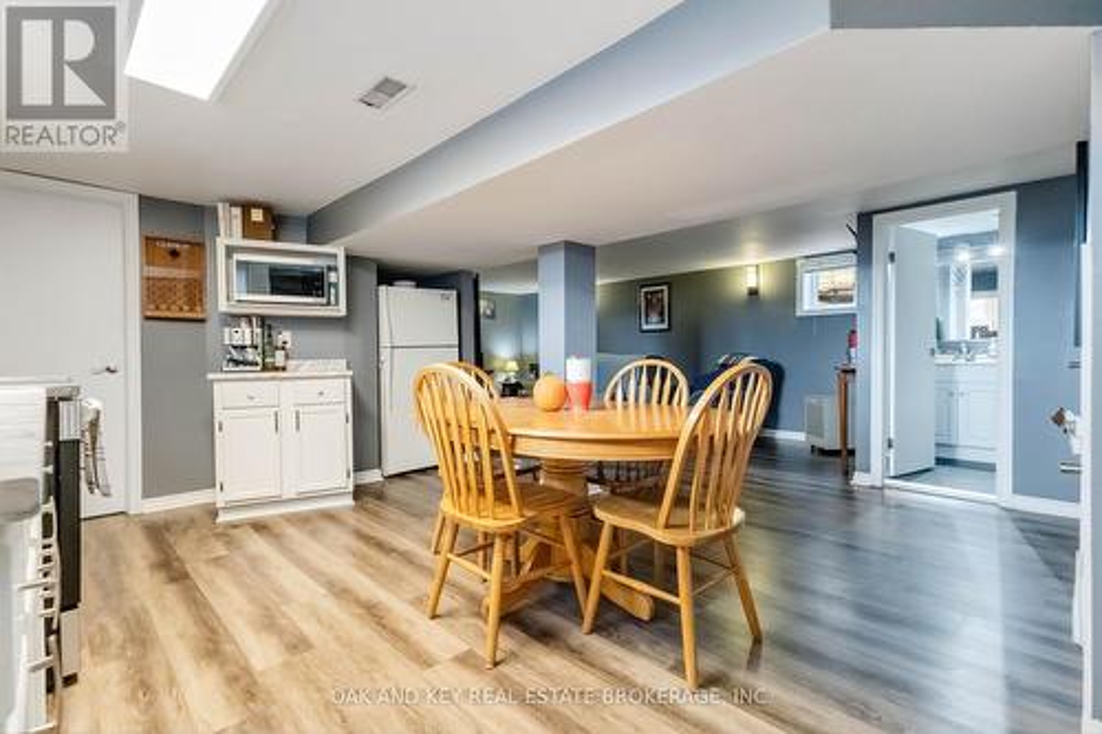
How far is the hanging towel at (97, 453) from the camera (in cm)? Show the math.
Edges: (88, 397), (97, 495)
True size ≈ 26.2 cm
Apparent size = √((97 - 88)² + (495 - 397)²) = 98 px
Focal length ≈ 530 px
Depth = focal length · true size / apparent size = 530 · 26.2 / 98 = 141.7 cm
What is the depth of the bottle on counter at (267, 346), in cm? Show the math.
Edges: (264, 322), (268, 371)
True size ≈ 35.5 cm
Apparent size = √((268 - 264)² + (371 - 322)²) = 49 px
Depth = focal length · true size / apparent size = 530 · 35.5 / 49 = 384.0 cm
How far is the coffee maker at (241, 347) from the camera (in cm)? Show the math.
Edges: (243, 316), (243, 371)
True size ≈ 38.0 cm
Apparent size = 371 - 316 = 55 px
Depth = focal length · true size / apparent size = 530 · 38.0 / 55 = 366.2 cm
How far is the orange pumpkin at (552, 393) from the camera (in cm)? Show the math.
Edges: (550, 374), (550, 412)
True size ≈ 17.2 cm
Apparent size = 412 - 374 = 38 px
Depth = focal length · true size / apparent size = 530 · 17.2 / 38 = 239.9 cm
